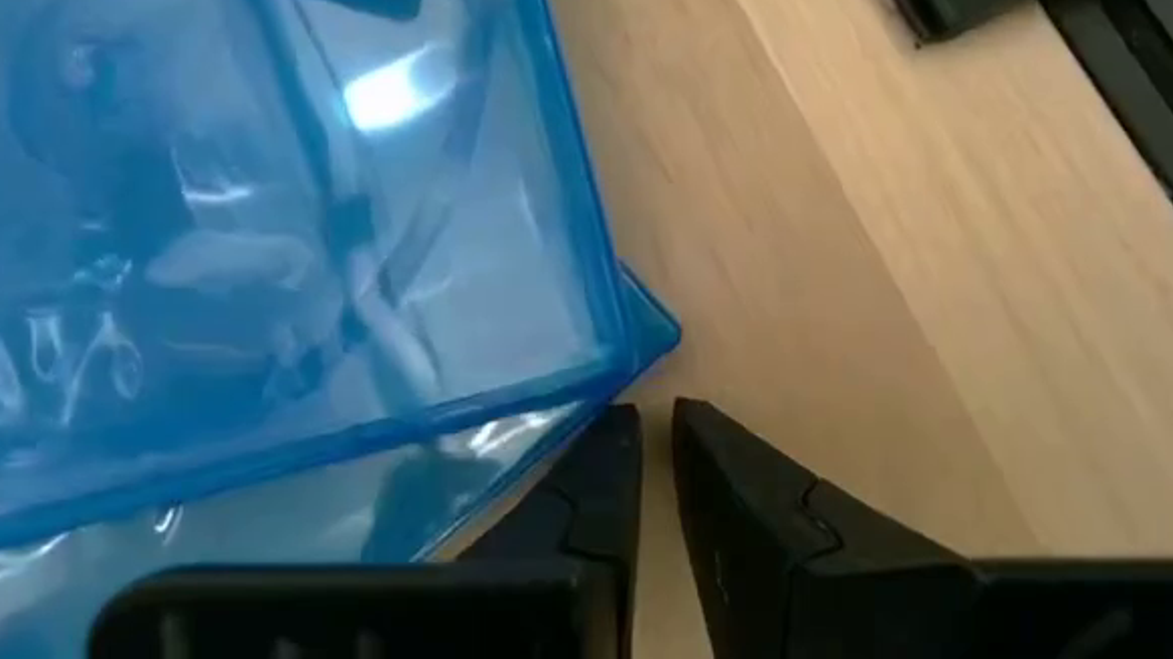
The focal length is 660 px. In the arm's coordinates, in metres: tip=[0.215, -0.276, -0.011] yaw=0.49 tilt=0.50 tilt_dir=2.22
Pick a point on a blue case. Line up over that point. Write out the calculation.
Blue case: pixel (277, 262)
Spot straight below the gripper: (650, 417)
Gap right in the picture: about -0.063 m
Gap up in the picture: about 0.027 m
Picture right, in the arm's axes = (cos(yaw), sin(yaw)) = (cos(0.49), sin(0.49)) = (0.882, 0.471)
Picture up, in the arm's axes = (-sin(yaw), cos(yaw)) = (-0.471, 0.882)
Move = gap right * picture right + gap up * picture up = -0.063 * (0.882, 0.471) + 0.027 * (-0.471, 0.882) = (-0.068, -0.006) m
Goal = tip + move = (0.215, -0.276) + (-0.068, -0.006) = (0.147, -0.282) m
Distance to move = sqrt((-0.068)^2 + (-0.006)^2) = 0.068 m
Lined up before moving (within 0.02 m)? 0.068 >= 0.02, so no
